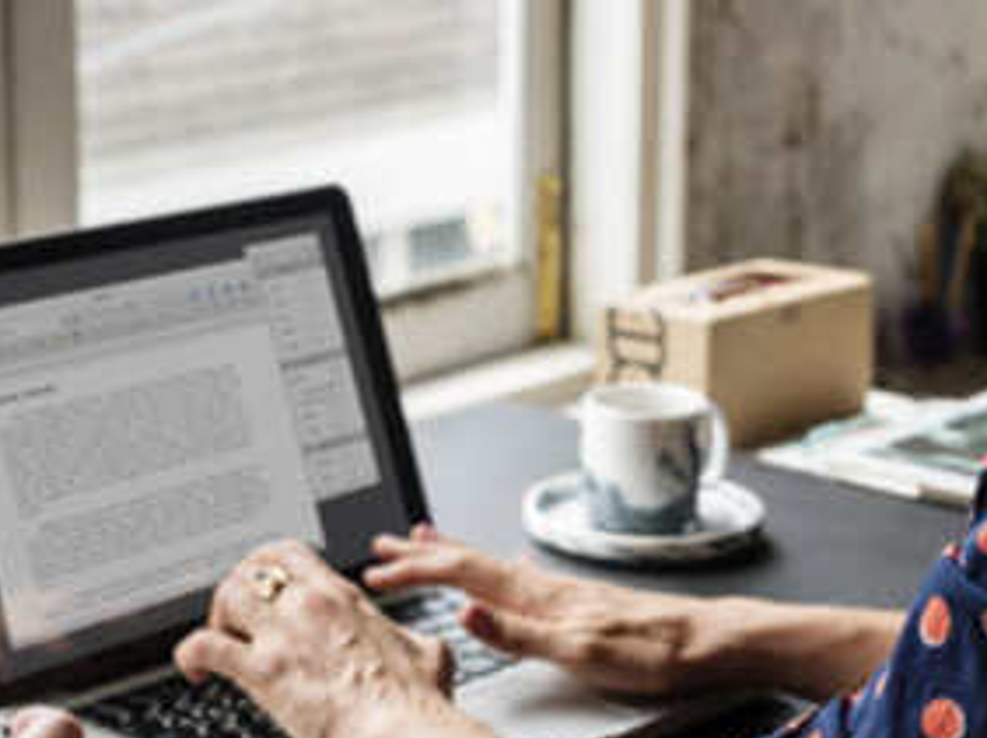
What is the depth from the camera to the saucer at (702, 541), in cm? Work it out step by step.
Edges: (521, 512), (762, 524)
Actual span parallel to the image plane ≈ 18.8 cm
Span in the image = √((762 - 521)² + (524 - 512)²) = 241 px
Focal length ≈ 2130 px
Depth = focal length × actual span / span in the image = 2130 × 18.8 / 241 = 166.2 cm
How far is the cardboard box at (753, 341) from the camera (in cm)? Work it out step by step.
Edges: (596, 353), (874, 353)
Actual span parallel to the image plane ≈ 26.4 cm
Span in the image = 874 - 596 = 278 px
Depth = focal length × actual span / span in the image = 2130 × 26.4 / 278 = 202.3 cm
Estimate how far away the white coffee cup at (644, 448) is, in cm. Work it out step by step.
Edges: (653, 380), (653, 534)
Actual span parallel to the image plane ≈ 11.7 cm
Span in the image = 534 - 380 = 154 px
Depth = focal length × actual span / span in the image = 2130 × 11.7 / 154 = 161.8 cm
